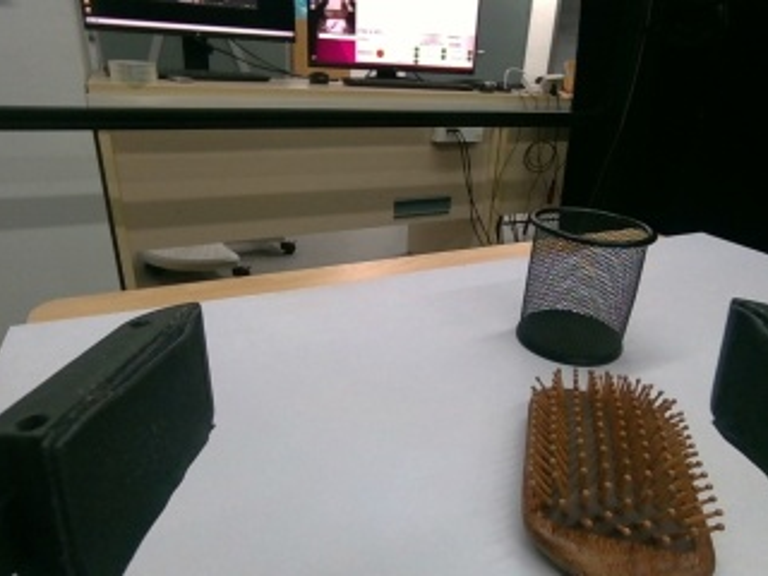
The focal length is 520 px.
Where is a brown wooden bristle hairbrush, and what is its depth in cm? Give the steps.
Pixel: (615, 493)
Edges: (524, 472), (702, 472)
Size in the image = 702 - 524 = 178 px
Real size ~ 8.5 cm
Distance from the camera = focal length * real size / size in the image = 520 * 8.5 / 178 = 24.8 cm
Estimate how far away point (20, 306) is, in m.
1.269
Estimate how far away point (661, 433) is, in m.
0.273
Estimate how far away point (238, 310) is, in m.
0.440
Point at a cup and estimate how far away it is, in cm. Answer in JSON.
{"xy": [591, 243], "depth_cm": 34.8}
